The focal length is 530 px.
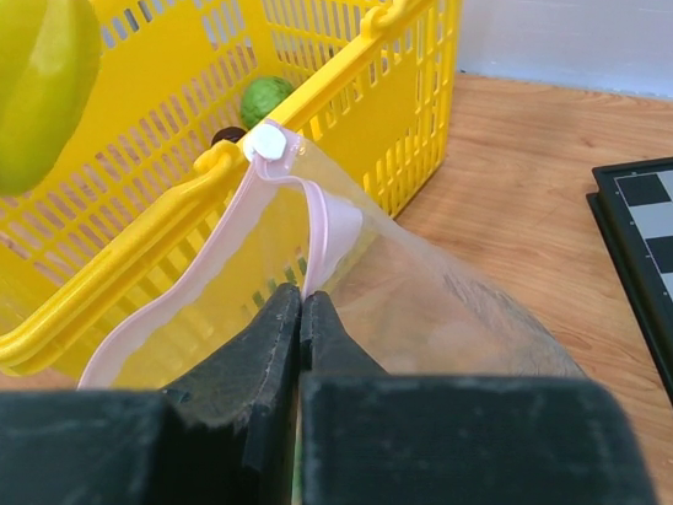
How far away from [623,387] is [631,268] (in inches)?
3.82

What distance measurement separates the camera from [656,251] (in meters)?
0.427

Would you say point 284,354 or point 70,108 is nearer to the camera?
point 284,354

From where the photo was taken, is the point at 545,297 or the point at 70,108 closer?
the point at 70,108

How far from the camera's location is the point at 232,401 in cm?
7.3

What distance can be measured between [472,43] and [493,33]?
0.101ft

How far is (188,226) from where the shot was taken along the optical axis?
28.1cm

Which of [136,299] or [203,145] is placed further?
[203,145]

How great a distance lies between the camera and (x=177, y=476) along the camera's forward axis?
42 mm

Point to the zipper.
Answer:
[220, 243]

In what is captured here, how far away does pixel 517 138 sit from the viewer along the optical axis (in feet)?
1.923

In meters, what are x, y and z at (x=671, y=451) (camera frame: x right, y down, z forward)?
(0.233, 0.138, 0.374)

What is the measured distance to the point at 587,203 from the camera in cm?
51.5

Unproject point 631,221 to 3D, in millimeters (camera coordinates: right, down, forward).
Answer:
(250, -26, 449)

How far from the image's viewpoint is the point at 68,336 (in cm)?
24.9

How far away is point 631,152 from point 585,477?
1.968ft

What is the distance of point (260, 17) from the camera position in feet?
2.005

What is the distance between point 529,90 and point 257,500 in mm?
658
